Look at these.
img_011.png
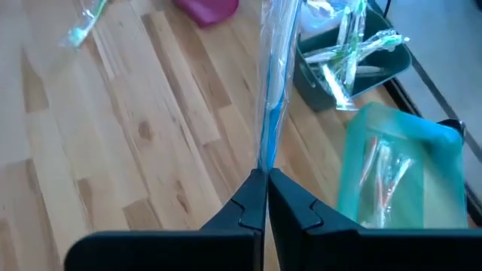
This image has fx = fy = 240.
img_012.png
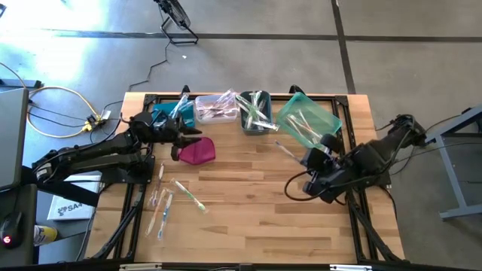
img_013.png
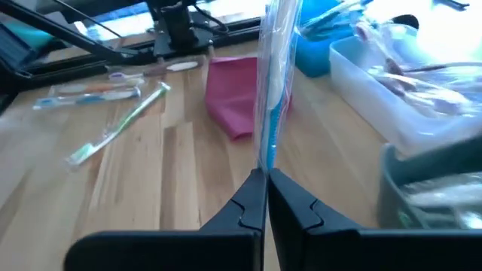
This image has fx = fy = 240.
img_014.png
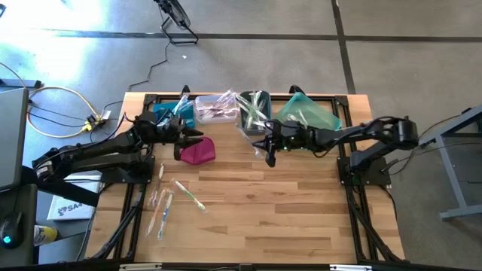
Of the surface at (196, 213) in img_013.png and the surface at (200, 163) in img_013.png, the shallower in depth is the surface at (196, 213) in img_013.png.
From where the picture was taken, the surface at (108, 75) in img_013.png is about 0.49 meters away.
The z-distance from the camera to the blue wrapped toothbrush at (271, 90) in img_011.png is 0.10 meters.
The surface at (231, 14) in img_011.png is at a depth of 0.48 meters.
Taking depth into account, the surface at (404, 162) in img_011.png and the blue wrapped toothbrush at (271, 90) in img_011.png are 0.46 meters apart.
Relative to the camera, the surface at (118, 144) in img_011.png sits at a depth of 0.37 meters.
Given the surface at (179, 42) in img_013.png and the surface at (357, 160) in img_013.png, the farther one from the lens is the surface at (179, 42) in img_013.png.
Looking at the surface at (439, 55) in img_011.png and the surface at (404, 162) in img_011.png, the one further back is the surface at (439, 55) in img_011.png.
